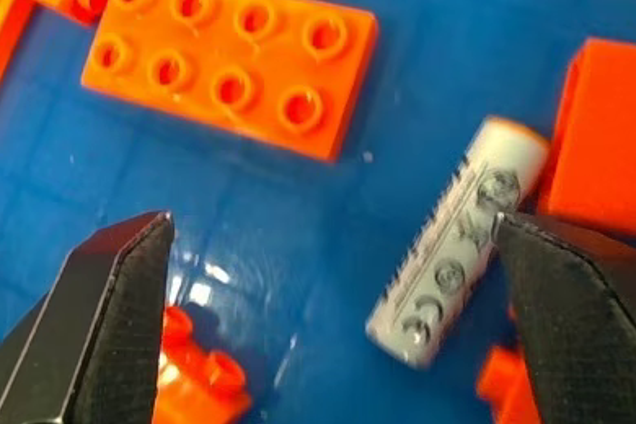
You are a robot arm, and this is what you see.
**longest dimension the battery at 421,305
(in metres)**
0.048 m

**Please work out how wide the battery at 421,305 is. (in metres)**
0.012 m

